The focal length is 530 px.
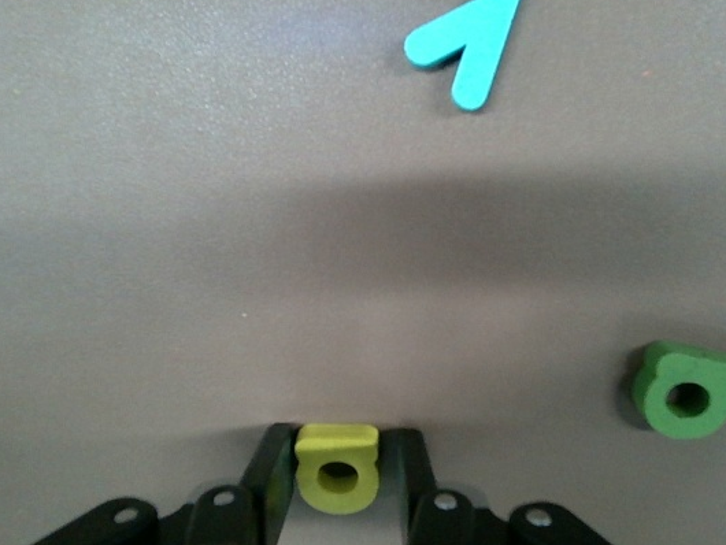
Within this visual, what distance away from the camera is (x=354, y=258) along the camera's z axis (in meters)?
0.145

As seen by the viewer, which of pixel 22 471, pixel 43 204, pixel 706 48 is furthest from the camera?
pixel 22 471

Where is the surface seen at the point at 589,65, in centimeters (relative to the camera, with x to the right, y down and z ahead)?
(5.6, -5.2, 12.9)

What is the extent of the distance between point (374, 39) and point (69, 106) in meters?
0.082

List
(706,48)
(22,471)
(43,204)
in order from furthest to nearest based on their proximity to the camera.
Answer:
(22,471), (43,204), (706,48)

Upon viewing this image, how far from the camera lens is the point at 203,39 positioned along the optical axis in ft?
0.441

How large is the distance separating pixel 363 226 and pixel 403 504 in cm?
7.4

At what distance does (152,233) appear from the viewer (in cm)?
14.7

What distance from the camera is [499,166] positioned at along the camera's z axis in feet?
0.446

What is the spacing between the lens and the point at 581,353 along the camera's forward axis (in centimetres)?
14.6

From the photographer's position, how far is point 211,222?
0.145 metres

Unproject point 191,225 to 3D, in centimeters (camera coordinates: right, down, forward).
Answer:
(-4.7, -1.3, 14.6)

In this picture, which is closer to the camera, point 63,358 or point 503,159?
point 503,159

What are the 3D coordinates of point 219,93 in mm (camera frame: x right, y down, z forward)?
(-37, -46, 137)

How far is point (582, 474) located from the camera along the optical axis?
0.507 feet

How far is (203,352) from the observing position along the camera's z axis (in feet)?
0.507

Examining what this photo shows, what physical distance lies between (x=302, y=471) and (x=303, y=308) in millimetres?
46

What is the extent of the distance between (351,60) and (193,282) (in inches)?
2.90

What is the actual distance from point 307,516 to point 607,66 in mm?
154

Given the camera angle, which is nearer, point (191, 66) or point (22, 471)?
point (191, 66)

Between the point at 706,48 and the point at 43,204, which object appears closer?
the point at 706,48

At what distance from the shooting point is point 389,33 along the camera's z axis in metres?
0.131

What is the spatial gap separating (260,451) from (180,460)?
3.6 centimetres
